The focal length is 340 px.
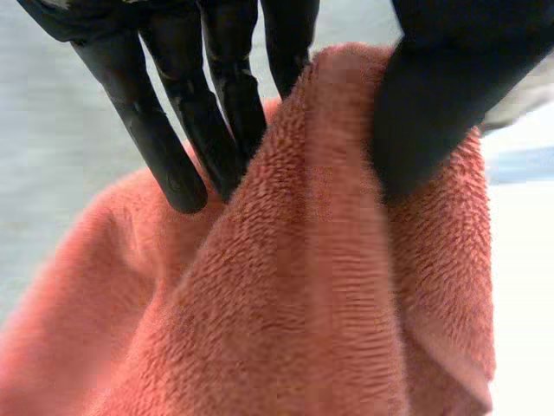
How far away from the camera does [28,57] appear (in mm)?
538

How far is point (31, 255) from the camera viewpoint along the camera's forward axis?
54.4 centimetres

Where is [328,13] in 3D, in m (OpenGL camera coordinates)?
(0.127, 0.495, -0.845)

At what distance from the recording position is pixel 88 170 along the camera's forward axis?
1.917ft

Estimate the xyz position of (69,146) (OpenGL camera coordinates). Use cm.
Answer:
(-35.2, 11.0, -57.0)

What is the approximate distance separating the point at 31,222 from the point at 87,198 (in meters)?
0.09

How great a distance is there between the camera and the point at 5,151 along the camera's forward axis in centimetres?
52.6

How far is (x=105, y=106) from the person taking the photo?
596mm

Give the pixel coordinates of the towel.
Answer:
(303,286)

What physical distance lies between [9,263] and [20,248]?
2.8 centimetres

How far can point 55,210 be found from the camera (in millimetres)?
561

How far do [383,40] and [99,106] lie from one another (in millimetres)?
764

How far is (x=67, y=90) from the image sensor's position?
56.7 cm

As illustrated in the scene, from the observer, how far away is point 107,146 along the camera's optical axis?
59.9cm

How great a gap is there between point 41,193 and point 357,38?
0.82 m
